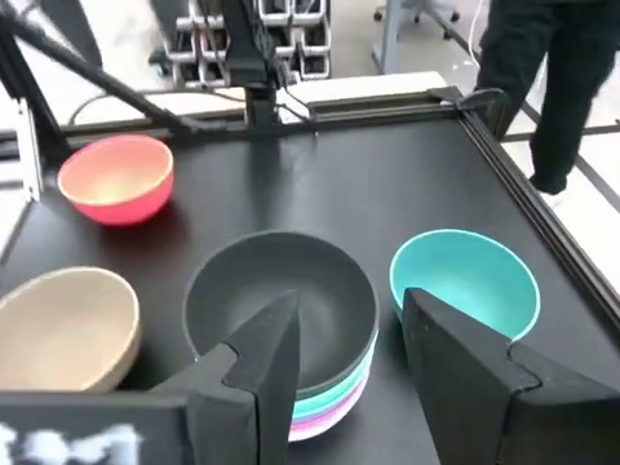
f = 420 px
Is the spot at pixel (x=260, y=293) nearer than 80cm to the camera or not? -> Yep.
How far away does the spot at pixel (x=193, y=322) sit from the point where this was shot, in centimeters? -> Approximately 31.4cm.
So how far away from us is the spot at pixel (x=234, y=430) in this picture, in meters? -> I'd say 0.047m.
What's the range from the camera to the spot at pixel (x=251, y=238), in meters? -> 0.369m.
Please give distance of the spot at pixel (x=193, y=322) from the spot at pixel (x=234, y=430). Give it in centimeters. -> About 28.2cm.
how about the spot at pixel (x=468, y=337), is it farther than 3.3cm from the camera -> Yep.
